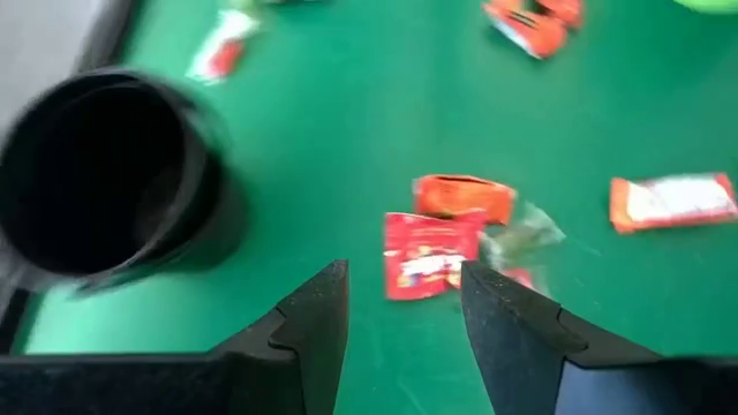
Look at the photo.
When you look at this picture and think about how far things are from the camera, which would you say is nearer, the point at column 492, row 183 or the point at column 104, row 31?
Answer: The point at column 492, row 183.
I'm checking: the point at column 690, row 295 further than 20 centimetres from the camera? Reply YES or NO.
Answer: YES.
Does the point at column 151, row 36 appear closer to the camera than the point at column 499, row 114 in this picture? Reply YES or NO.
Answer: NO.
How far back from the lens is the point at column 406, row 220? [cm] Roughly is fine. Don't use digits.
Answer: Thirty-one centimetres.
Does the point at column 698, row 243 fall at a range of less than 21 centimetres from the camera? Reply YES or NO.
Answer: NO.
Quick check: how far is the point at column 492, row 183 from the point at column 698, row 243? [cm] Roughly is fine. Don't use digits.
Answer: Sixteen centimetres.
